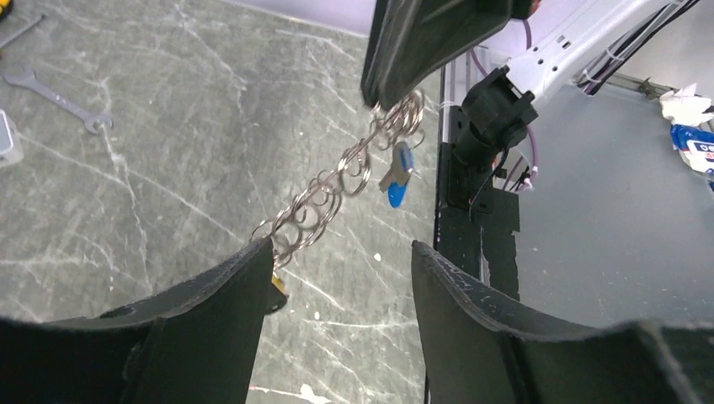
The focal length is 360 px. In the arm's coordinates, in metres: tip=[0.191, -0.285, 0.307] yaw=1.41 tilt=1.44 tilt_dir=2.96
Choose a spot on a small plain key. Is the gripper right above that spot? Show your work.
Small plain key: pixel (397, 176)
Going straight down, the gripper lands at: (309, 359)
Offset right in the picture ≈ 0.035 m
Offset up in the picture ≈ 0.059 m
Picture right, in the arm's axes = (cos(yaw), sin(yaw)) = (cos(1.41), sin(1.41)) = (0.160, 0.987)
Picture up, in the arm's axes = (-sin(yaw), cos(yaw)) = (-0.987, 0.160)
Move = offset right × picture right + offset up × picture up = 0.035 × (0.160, 0.987) + 0.059 × (-0.987, 0.160) = (-0.053, 0.044) m
New position = tip + move = (0.191, -0.285) + (-0.053, 0.044) = (0.138, -0.241) m
Distance to move = √((-0.053)² + 0.044²) = 0.069 m
Lined up (within 0.02 m)? 0.069 ≥ 0.02, so no
